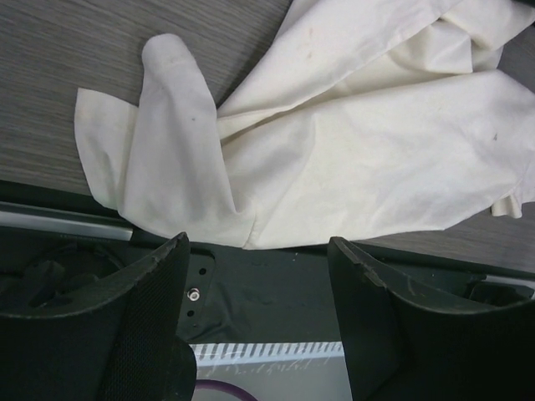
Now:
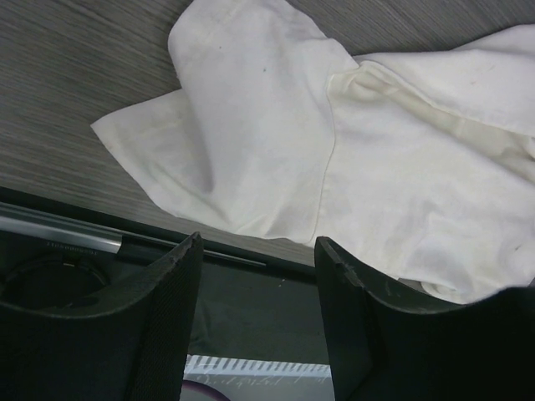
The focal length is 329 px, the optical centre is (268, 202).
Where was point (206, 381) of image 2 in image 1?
[236, 371]
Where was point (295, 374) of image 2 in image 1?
[323, 355]
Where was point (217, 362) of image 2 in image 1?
[244, 349]
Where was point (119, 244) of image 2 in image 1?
[130, 231]
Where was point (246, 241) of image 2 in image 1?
hidden
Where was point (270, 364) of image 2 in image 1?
[297, 346]
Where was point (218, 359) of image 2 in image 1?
[244, 346]
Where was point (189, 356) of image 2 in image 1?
[214, 345]
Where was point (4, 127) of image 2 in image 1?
[7, 120]
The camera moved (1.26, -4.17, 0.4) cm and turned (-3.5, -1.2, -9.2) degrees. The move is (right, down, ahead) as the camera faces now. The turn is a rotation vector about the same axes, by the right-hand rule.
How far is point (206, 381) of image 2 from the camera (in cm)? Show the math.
In image 1: (236, 371)
Lens distortion: small
Without the rotation = (236, 371) rotated by (3.5, 1.2, 9.2) degrees = (220, 340)
Shift in y = 340 - 381 = -41 px
Pixels from centre = 340 - 202 = 138 px
Depth = (focal length · move down - pixels from centre · move ahead) / shift = (329 · (-4.17) - 138 · 0.4) / (-41) = (-1371.93 - 55.2) / (-41) = -1427.13 / (-41) = 34.8 cm
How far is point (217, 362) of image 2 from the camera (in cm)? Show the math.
In image 1: (244, 349)
Lens distortion: small
Without the rotation = (244, 349) rotated by (3.5, 1.2, 9.2) degrees = (230, 320)
Shift in y = 320 - 362 = -42 px
Pixels from centre = 320 - 202 = 118 px
Depth = (focal length · move down - pixels from centre · move ahead) / shift = (329 · (-4.17) - 118 · 0.4) / (-42) = (-1371.93 - 47.2) / (-42) = -1419.13 / (-42) = 33.8 cm
